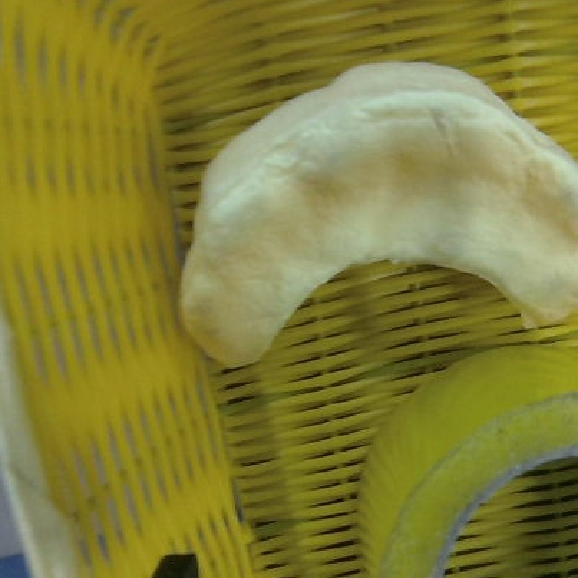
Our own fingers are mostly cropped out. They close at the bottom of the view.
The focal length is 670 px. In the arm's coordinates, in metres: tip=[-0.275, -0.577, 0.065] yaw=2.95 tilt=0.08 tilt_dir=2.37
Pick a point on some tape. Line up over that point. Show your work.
Tape: at (509, 410)
Spot straight below the gripper: (391, 541)
Offset right in the image ~ 0.031 m
Offset up in the image ~ 0.034 m
Image right, in the arm's axes = (cos(yaw), sin(yaw)) = (cos(2.95), sin(2.95)) = (-0.982, 0.190)
Image up, in the arm's axes = (-sin(yaw), cos(yaw)) = (-0.190, -0.982)
Move = offset right * image right + offset up * image up = 0.031 * (-0.982, 0.190) + 0.034 * (-0.190, -0.982) = (-0.037, -0.027) m
Goal = tip + move = (-0.275, -0.577) + (-0.037, -0.027) = (-0.312, -0.604) m
Length of the move = sqrt((-0.037)**2 + (-0.027)**2) = 0.046 m
Lined up before the move (within 0.02 m)? 0.046 >= 0.02, so no
